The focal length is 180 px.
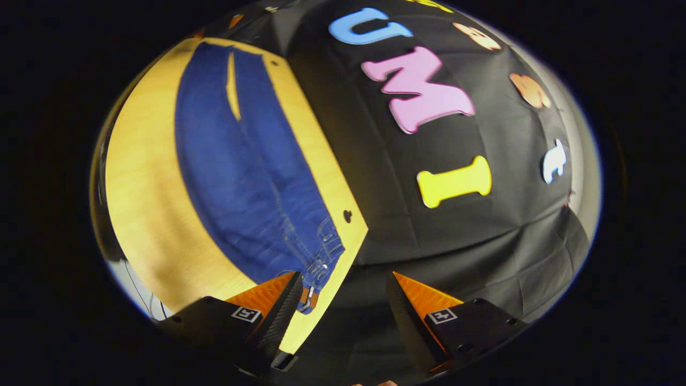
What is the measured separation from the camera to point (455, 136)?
0.452 metres

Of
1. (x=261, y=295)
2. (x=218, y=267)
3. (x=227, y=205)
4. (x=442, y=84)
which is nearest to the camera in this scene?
(x=261, y=295)

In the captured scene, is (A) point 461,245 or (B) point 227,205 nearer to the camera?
(B) point 227,205

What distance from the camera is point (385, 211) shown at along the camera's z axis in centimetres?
67.6

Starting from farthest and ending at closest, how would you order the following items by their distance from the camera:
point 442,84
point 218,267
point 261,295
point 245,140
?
1. point 442,84
2. point 245,140
3. point 218,267
4. point 261,295

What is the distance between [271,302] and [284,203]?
288 mm

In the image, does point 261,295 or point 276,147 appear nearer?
point 261,295

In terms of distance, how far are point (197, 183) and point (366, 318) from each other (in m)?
0.738

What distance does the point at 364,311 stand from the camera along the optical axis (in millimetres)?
554

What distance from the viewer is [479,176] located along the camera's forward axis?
47.1 cm

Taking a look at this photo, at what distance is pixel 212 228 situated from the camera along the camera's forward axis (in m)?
0.195

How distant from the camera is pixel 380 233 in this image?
2.407ft

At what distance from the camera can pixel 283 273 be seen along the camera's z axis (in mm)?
266

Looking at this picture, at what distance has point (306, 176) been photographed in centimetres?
47.4

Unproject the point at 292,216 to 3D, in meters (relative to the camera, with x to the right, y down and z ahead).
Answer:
(-0.112, 0.046, 0.355)

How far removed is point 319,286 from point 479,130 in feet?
2.338

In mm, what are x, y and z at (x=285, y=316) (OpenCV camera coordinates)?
(-37, 84, 78)

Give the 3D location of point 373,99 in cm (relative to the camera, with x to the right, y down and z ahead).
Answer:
(9.9, -38.4, 49.7)

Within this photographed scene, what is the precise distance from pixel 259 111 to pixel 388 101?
40.8cm

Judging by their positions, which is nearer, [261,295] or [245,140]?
[261,295]

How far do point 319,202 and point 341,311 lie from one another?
21.15 inches

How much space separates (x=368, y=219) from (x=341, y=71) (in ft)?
2.306

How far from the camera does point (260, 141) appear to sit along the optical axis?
339 millimetres
